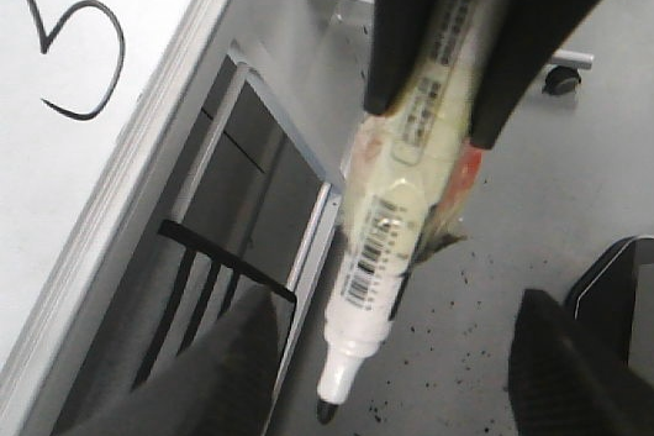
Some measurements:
> What advance is still needed to bring the fingertips level with the marker at 407,155?
1.1 centimetres
> The marker at 407,155 is the target. How far do I shift sideways and vertically to align?
[A] right 0.3 centimetres and up 3.2 centimetres [B] right 0.3 centimetres and down 3.2 centimetres
[A] right 0.3 centimetres and up 3.2 centimetres
